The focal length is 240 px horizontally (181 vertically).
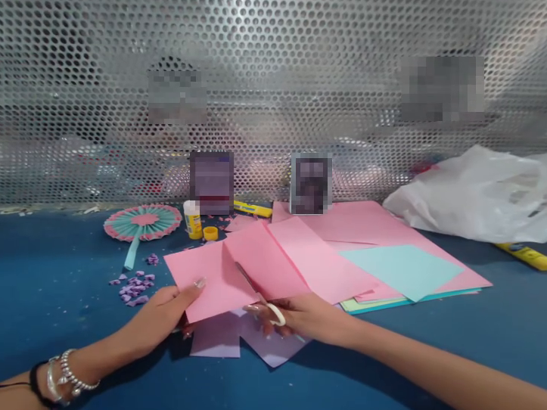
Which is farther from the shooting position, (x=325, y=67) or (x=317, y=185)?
(x=325, y=67)

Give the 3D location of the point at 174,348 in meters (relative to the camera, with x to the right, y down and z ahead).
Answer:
(-0.108, 0.208, 0.219)

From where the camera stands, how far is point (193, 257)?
25.8 cm

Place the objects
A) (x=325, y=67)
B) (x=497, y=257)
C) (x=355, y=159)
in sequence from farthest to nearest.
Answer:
(x=325, y=67) > (x=355, y=159) > (x=497, y=257)

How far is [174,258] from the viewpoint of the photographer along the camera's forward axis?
9.80 inches

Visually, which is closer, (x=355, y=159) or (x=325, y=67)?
(x=355, y=159)

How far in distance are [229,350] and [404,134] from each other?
1.086m

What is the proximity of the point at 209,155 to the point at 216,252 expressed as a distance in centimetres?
26.1

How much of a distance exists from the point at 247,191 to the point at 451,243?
42.9cm

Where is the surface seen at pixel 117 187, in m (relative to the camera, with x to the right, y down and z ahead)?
(-0.388, -0.058, 0.550)

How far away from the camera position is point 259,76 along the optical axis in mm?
1220

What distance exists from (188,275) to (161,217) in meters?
0.246

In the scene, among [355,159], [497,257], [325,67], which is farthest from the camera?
[325,67]

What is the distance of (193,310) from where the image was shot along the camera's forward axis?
215 mm

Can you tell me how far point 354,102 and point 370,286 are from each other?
4.203 ft

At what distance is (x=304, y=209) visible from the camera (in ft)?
1.665

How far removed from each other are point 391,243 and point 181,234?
37.6 centimetres

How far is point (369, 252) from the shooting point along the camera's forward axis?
0.402 meters

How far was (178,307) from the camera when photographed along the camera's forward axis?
213 millimetres

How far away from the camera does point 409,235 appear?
0.477 m

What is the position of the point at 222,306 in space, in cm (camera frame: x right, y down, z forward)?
(-5.3, 14.0, 22.6)

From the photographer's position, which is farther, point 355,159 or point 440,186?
point 355,159

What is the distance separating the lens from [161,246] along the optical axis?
38.0 cm
